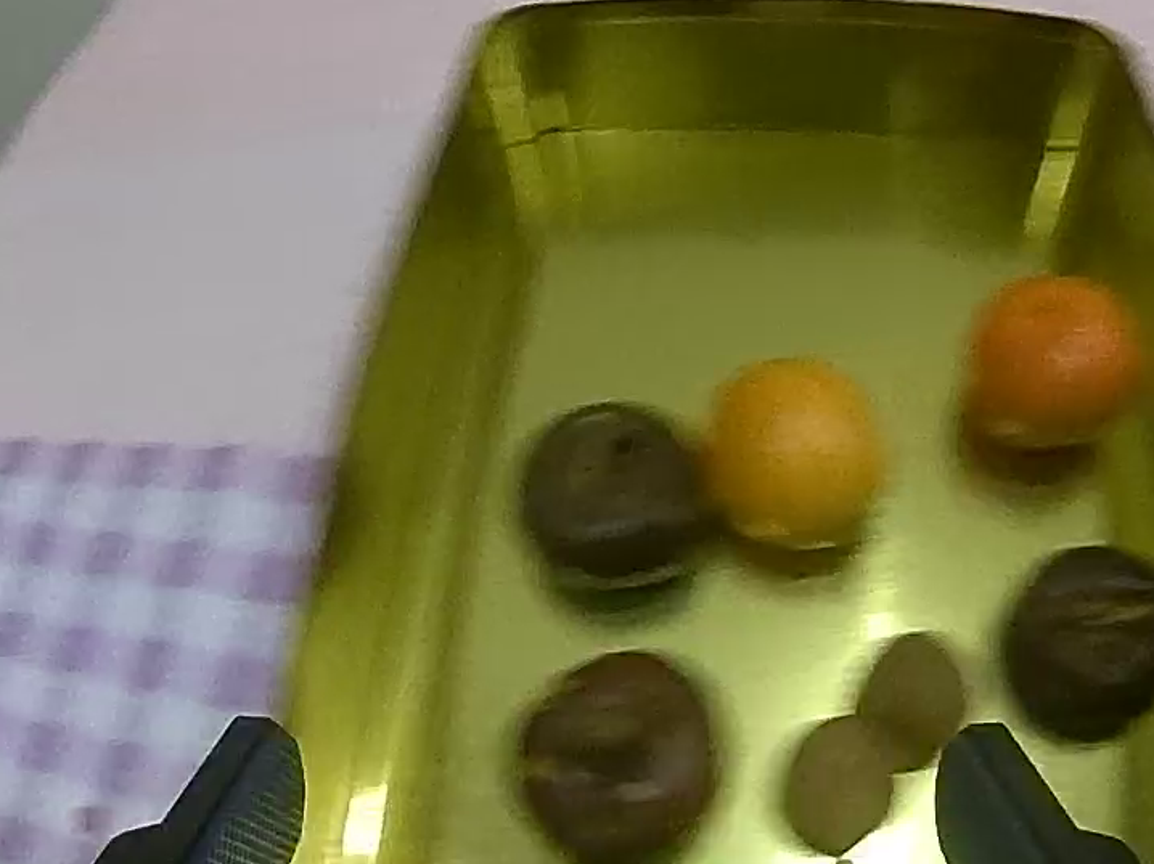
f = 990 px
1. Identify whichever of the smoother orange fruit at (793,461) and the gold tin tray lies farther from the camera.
gold tin tray
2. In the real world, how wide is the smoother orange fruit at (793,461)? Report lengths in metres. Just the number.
0.036
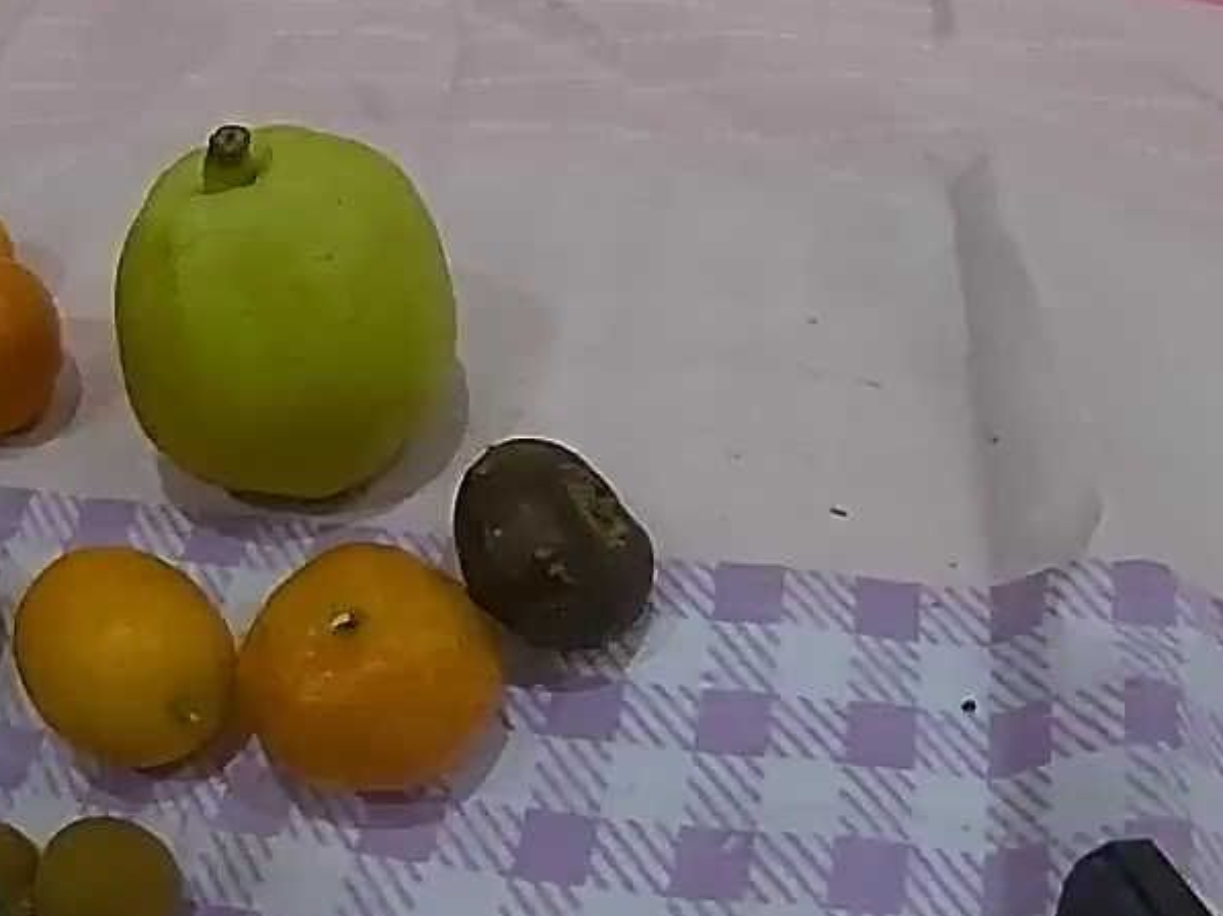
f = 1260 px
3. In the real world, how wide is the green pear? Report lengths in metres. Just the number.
0.060
